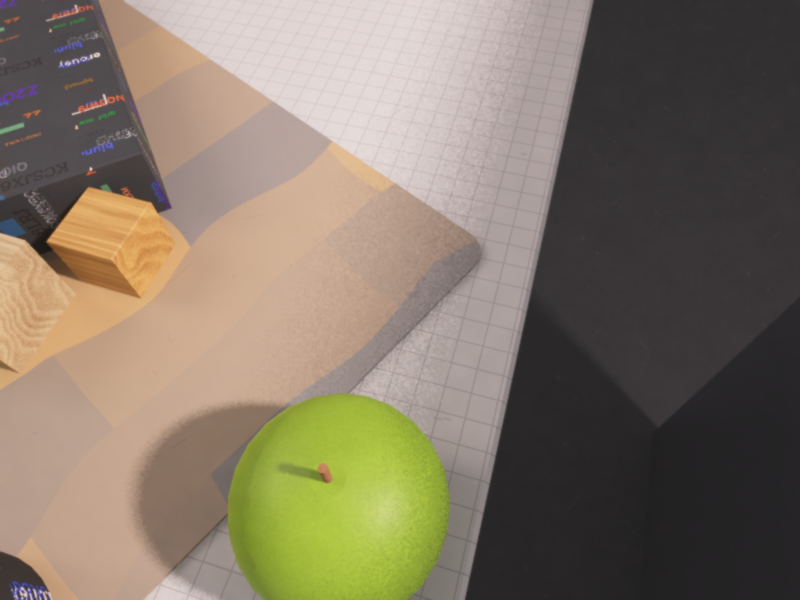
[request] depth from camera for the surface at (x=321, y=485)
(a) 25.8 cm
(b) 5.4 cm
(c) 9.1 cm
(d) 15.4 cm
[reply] d
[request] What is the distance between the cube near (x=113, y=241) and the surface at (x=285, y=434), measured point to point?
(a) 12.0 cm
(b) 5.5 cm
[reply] a
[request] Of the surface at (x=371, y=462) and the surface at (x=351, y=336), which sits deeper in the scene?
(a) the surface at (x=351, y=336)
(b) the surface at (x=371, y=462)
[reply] a
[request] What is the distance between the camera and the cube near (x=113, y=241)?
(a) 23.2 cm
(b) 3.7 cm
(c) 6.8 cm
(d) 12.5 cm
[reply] a
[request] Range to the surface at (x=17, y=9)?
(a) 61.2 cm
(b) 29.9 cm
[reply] b
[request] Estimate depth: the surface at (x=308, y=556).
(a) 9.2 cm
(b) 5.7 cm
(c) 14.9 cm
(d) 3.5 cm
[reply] c
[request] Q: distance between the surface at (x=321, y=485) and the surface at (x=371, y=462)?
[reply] 1.4 cm
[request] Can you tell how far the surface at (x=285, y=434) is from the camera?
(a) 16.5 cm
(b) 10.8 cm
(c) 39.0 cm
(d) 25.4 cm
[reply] a
